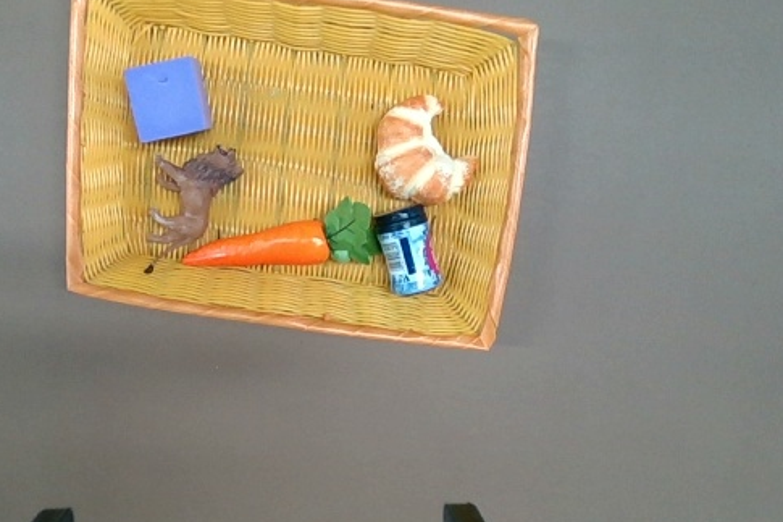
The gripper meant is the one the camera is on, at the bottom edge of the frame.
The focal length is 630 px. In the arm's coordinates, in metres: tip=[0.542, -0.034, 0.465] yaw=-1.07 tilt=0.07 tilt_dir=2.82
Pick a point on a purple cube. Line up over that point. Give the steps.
Purple cube: at (168, 102)
Spot straight below the gripper: (311, 271)
Error right in the picture ≈ -0.119 m
Error up in the picture ≈ 0.157 m
Picture right, in the arm's axes = (cos(yaw), sin(yaw)) = (cos(-1.07), sin(-1.07)) = (0.480, -0.877)
Picture up, in the arm's axes = (-sin(yaw), cos(yaw)) = (0.877, 0.480)
Move = error right × picture right + error up × picture up = -0.119 × (0.480, -0.877) + 0.157 × (0.877, 0.480) = (0.081, 0.180) m
Target = tip + move = (0.542, -0.034) + (0.081, 0.180) = (0.623, 0.146) m
Length of the move = √(0.081² + 0.180²) = 0.197 m
Lined up before the move (within 0.02 m)? 0.197 ≥ 0.02, so no
